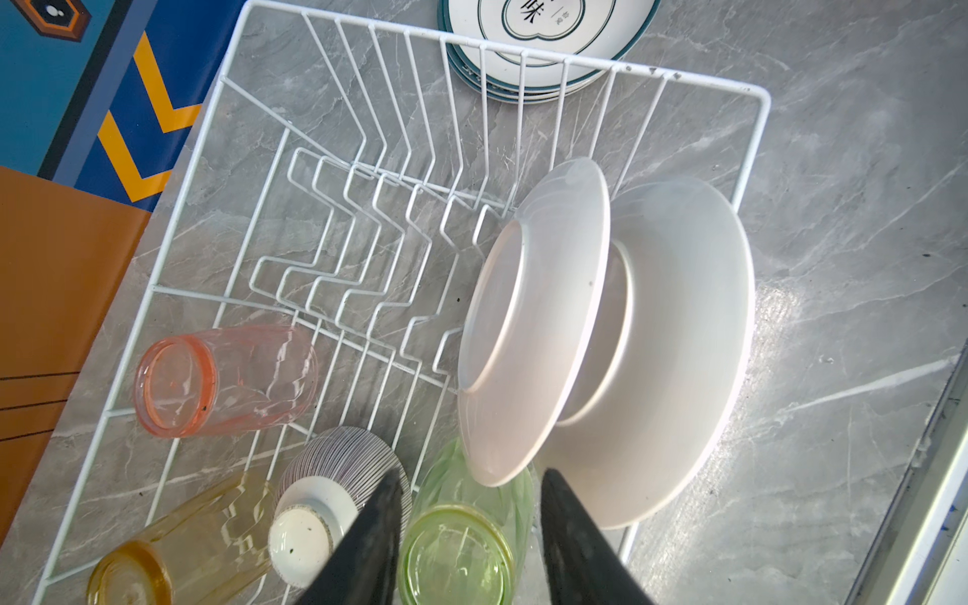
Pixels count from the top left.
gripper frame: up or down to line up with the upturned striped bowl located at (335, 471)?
It's down in the gripper's frame.

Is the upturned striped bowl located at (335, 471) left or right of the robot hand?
I'm going with left.

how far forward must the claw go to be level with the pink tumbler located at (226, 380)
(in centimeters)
About 11.8 centimeters along the axis.

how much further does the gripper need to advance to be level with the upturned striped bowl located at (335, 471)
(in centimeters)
10.5 centimeters.

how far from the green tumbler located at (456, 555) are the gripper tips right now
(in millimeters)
Looks like 109 millimeters.

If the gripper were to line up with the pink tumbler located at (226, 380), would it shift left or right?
From what I can see, left.

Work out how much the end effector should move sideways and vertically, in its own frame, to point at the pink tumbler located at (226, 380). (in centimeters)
Shift 16.0 centimeters to the left and 6.0 centimeters down.

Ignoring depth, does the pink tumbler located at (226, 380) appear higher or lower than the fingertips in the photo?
The pink tumbler located at (226, 380) is higher in the photo.

